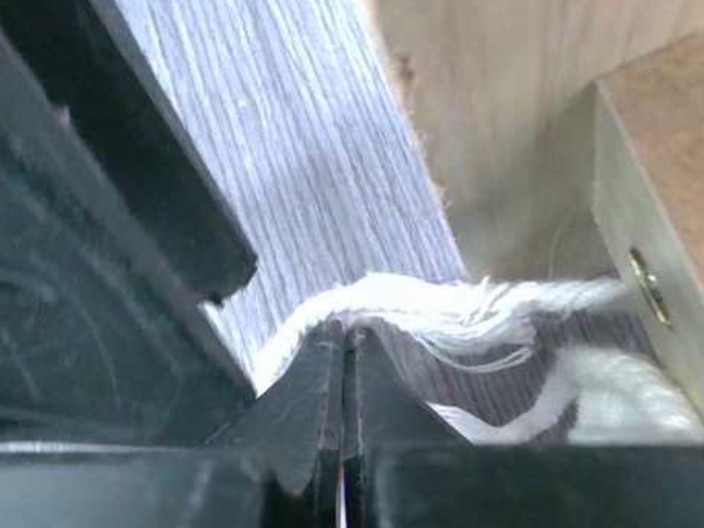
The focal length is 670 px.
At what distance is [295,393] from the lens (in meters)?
0.101

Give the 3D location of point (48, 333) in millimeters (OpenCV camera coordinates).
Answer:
(-37, 8, 80)

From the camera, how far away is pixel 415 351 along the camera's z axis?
0.534 ft

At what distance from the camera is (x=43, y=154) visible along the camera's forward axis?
0.213 feet

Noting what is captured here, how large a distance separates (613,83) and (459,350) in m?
0.114

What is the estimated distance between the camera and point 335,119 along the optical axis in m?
0.187

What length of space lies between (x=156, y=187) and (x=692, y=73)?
0.276 feet

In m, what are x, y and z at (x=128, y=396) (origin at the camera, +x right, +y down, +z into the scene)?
(-0.030, 0.018, 0.091)

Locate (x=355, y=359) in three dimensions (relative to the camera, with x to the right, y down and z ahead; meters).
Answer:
(0.001, 0.017, 0.119)

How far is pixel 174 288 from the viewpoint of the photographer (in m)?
0.084

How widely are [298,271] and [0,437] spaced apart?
0.336 feet

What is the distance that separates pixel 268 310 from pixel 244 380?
82 mm

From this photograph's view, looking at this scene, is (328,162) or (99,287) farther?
(328,162)

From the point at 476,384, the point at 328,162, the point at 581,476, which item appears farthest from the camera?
the point at 328,162

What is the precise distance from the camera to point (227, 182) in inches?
7.53

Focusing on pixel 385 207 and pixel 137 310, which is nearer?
pixel 137 310

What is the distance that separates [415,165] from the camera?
17.9cm

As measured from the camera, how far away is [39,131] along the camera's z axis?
65 millimetres

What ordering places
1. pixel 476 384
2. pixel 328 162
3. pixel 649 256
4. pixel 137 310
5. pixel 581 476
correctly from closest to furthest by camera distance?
pixel 581 476 → pixel 649 256 → pixel 137 310 → pixel 476 384 → pixel 328 162

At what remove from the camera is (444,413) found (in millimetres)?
161
